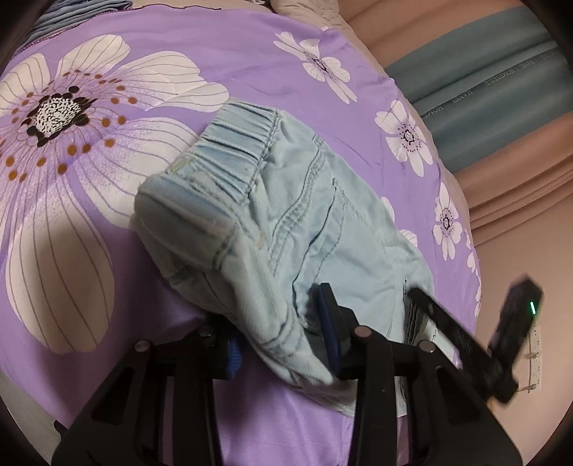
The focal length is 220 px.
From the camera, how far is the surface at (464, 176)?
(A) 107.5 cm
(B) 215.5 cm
A
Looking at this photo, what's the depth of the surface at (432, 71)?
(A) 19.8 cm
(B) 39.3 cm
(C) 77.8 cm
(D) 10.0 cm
C
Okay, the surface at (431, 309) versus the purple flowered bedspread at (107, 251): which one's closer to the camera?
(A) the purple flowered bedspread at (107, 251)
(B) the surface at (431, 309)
A
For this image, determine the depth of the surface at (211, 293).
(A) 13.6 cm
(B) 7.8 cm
B
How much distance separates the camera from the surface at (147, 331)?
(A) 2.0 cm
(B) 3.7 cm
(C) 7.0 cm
C
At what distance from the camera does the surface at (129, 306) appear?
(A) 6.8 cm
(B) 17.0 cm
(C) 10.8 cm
A
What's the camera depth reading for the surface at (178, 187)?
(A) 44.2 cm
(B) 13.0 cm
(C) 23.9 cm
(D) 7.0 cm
D
